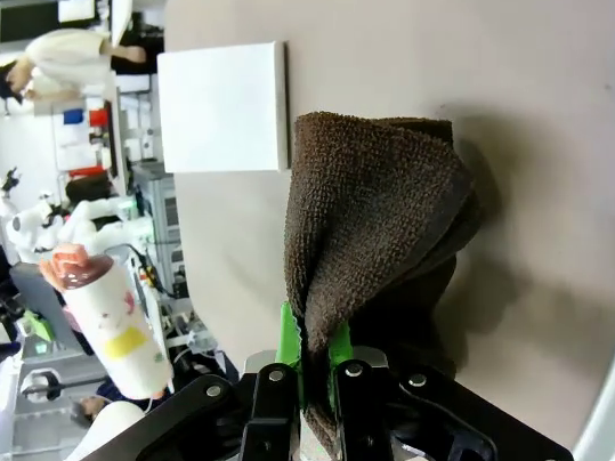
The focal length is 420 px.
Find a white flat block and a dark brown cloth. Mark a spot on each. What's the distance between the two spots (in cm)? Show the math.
White flat block: pixel (223, 107), depth: about 34.5 cm
Dark brown cloth: pixel (374, 212), depth: about 12.5 cm
Difference across the image: about 12.2 cm
Depth difference = 34.5 - 12.5 = 22.0 cm
Distance = sqrt(difference across the image^2 + depth difference^2) = sqrt(12.2^2 + 22.0^2) = 25.2 cm
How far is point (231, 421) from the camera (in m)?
0.095
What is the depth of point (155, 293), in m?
2.125
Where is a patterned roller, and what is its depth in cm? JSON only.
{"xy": [114, 325], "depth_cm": 25.1}
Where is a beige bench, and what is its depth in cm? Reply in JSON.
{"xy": [527, 46], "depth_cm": 14.9}
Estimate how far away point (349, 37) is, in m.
0.254
